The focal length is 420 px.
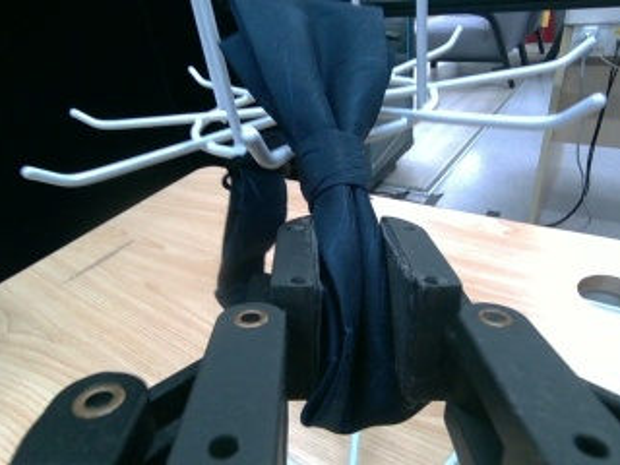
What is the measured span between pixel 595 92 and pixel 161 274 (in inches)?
50.42

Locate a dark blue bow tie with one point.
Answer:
(338, 194)

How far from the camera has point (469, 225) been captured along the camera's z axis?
1.445 feet

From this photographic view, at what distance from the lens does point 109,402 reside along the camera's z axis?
0.184ft

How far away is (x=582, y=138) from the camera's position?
4.104ft

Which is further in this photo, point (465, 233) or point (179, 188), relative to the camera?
point (179, 188)

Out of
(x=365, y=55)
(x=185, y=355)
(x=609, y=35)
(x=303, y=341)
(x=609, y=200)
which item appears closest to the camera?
(x=303, y=341)

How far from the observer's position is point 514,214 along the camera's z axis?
1.55m

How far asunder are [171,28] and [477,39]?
2277 mm

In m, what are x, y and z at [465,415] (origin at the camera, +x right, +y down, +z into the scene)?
(0.026, 0.030, 0.069)

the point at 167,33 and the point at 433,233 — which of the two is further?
the point at 167,33

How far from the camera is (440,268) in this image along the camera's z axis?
7.8 centimetres

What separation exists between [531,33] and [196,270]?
12.527 ft

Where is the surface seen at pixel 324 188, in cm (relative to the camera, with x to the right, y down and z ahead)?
(0.3, -1.0, 9.8)

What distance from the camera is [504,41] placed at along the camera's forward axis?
2.72 meters

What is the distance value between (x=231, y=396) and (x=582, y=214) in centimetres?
177.5

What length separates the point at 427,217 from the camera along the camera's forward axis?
461 mm

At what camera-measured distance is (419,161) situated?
2021 millimetres
